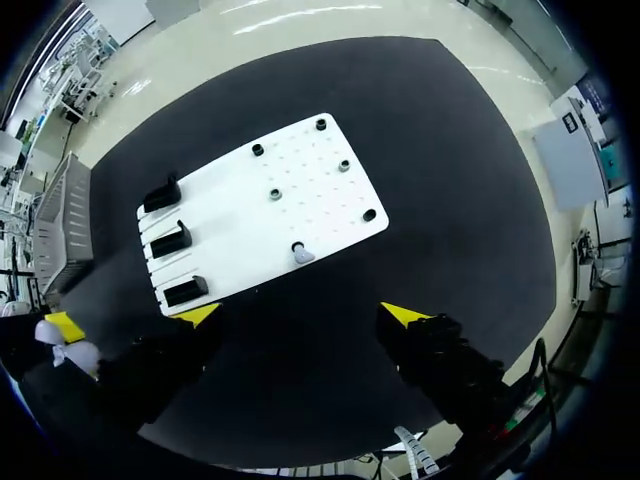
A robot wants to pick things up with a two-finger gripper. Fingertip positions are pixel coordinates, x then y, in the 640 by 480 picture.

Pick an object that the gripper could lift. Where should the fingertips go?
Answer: [[161, 179], [185, 210]]

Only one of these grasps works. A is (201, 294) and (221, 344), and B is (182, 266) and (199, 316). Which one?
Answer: B

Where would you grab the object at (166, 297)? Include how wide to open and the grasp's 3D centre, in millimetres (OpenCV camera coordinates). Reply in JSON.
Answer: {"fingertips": [[184, 273], [197, 309]], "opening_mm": 43, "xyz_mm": [-134, 66, 209]}

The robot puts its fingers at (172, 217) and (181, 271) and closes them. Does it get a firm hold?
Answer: Yes

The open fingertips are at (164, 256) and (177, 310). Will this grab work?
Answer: No

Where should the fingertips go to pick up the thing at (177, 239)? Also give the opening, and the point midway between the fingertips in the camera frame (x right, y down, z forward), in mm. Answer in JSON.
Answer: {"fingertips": [[173, 226], [181, 259]], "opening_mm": 42, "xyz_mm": [-155, 11, 217]}

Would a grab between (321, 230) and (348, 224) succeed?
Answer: No

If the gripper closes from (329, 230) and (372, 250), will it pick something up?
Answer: No

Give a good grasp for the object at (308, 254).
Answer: [[296, 272], [312, 239]]

